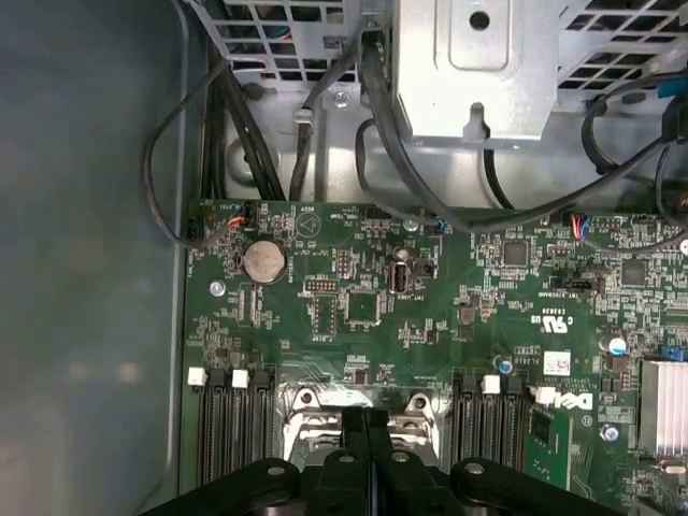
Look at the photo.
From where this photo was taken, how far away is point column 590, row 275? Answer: 20.8cm
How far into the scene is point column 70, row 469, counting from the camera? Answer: 13.2cm
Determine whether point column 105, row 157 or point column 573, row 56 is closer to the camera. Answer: Point column 105, row 157
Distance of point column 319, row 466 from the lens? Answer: 11.4cm
